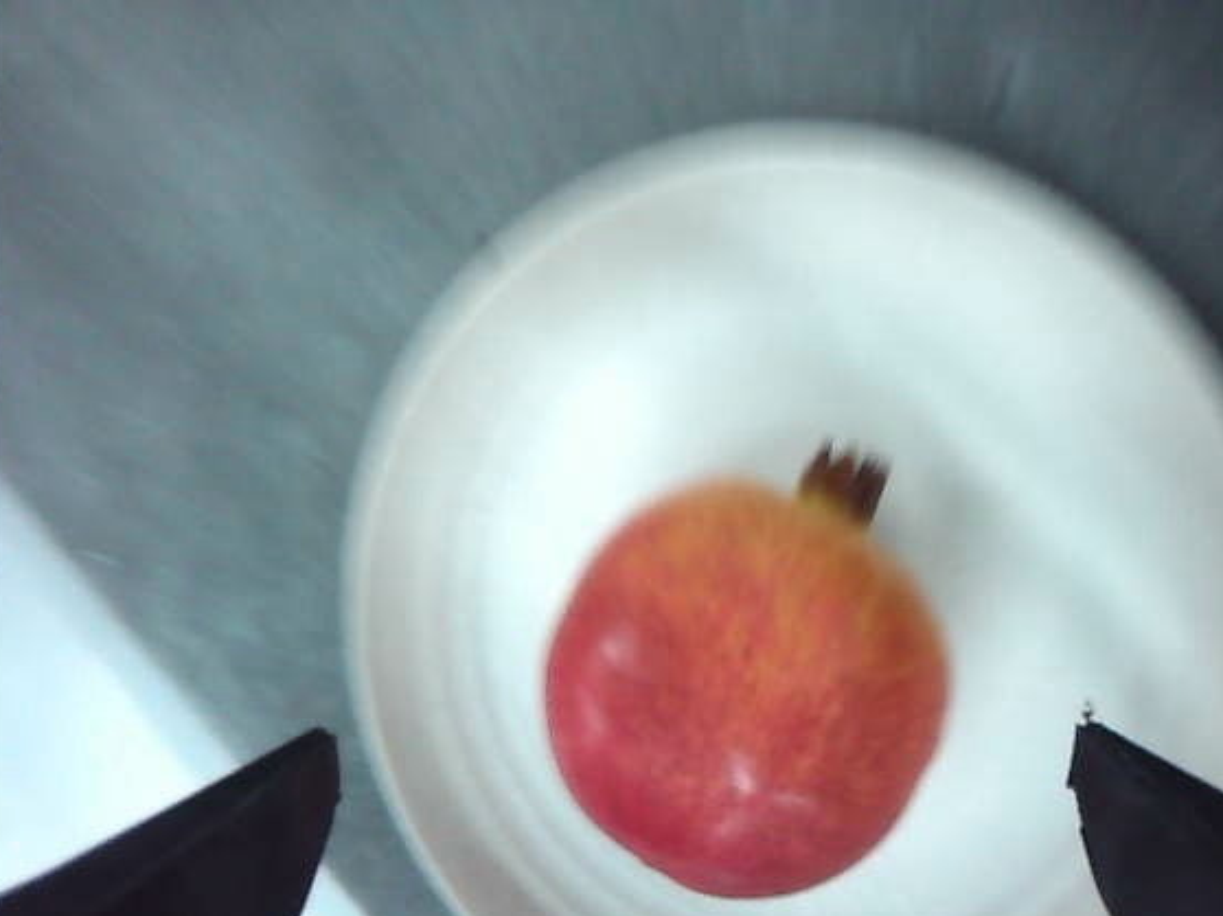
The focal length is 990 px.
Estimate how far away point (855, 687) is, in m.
0.15
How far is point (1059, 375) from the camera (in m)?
0.19
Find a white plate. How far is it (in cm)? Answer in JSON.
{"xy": [746, 294], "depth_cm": 21.4}
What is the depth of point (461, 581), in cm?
24.0
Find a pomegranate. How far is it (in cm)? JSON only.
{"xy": [746, 680], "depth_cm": 15.1}
